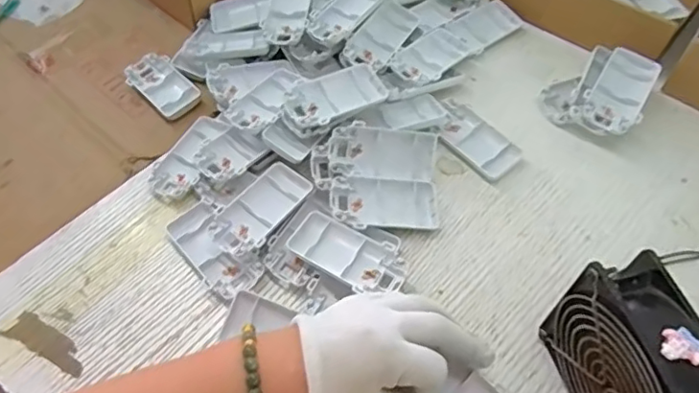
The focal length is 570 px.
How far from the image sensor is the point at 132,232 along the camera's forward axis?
0.510 meters

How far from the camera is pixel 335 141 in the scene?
0.513 m

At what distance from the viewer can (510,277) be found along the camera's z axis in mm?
494

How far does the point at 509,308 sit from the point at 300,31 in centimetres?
34.3

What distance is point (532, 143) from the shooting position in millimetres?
568

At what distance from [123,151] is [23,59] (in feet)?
0.655

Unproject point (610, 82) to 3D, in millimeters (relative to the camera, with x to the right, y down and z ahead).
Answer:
(244, -108, 559)

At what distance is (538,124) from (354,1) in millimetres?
223

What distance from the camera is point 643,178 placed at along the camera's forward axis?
1.795ft

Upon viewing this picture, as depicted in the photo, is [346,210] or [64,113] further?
[64,113]

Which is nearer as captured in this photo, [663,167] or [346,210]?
[346,210]

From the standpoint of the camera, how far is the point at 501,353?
45.9 cm

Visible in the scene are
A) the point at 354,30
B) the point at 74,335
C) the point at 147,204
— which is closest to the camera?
the point at 74,335

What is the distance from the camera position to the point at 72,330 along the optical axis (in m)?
0.456

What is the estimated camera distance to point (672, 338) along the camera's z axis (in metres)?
0.340

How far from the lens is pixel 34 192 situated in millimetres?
540

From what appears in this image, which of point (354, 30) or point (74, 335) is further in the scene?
point (354, 30)

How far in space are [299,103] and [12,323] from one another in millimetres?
306

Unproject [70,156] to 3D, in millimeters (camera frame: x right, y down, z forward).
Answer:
(-285, -40, 561)

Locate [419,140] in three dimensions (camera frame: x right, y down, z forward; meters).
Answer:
(0.062, -0.051, 0.524)

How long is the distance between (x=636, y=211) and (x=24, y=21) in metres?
0.713

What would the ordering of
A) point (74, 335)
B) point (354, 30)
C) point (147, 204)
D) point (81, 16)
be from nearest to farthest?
point (74, 335), point (147, 204), point (354, 30), point (81, 16)
